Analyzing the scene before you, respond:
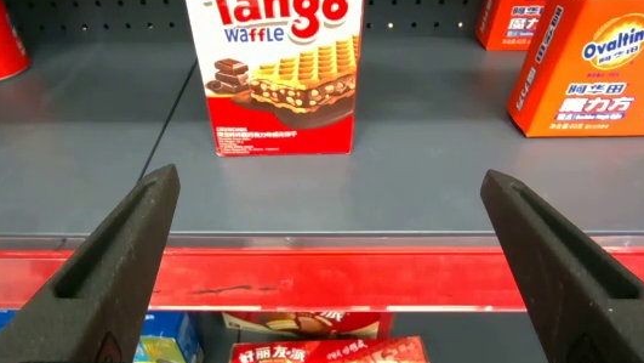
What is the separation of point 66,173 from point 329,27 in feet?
0.689

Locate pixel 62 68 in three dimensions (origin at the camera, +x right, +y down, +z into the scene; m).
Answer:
(-0.267, -0.116, 0.395)

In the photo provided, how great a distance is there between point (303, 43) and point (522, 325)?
0.598 m

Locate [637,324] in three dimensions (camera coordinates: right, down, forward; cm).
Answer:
(5.6, 2.6, 7.1)

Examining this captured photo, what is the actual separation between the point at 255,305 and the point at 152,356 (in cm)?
36.2

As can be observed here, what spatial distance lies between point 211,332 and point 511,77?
53.4 cm

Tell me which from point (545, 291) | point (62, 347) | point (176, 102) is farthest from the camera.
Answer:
point (176, 102)

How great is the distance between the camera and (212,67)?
0.252 m

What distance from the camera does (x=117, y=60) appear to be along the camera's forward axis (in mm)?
407

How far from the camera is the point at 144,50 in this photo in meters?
0.425

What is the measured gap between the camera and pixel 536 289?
9.6cm

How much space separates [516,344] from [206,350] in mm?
475

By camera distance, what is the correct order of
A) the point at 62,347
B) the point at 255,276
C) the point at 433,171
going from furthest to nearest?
the point at 433,171
the point at 255,276
the point at 62,347

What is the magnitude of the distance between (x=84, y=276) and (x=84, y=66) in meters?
0.401

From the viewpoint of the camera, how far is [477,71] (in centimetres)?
39.9

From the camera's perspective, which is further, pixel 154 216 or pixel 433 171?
pixel 433 171

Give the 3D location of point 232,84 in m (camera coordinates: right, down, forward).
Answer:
(-0.059, -0.064, 0.259)

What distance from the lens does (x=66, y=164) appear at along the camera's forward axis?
0.282m

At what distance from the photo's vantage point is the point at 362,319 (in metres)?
0.536

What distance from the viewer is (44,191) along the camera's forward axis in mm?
261

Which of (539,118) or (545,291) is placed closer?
(545,291)

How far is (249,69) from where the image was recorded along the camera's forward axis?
25.4 cm
